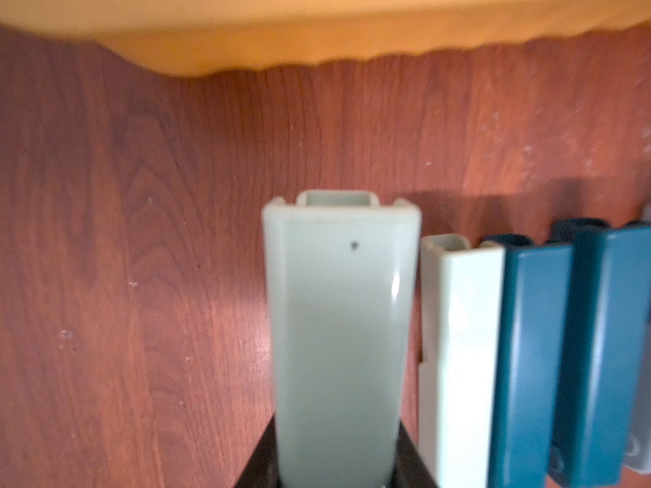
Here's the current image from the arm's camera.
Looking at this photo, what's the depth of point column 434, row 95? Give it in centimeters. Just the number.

13.2

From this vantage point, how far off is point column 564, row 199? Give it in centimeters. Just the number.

14.2

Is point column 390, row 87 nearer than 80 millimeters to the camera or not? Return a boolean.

False

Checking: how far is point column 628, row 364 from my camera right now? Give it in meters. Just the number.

0.123

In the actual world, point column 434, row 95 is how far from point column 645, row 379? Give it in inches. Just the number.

7.2

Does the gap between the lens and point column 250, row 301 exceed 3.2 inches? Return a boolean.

True

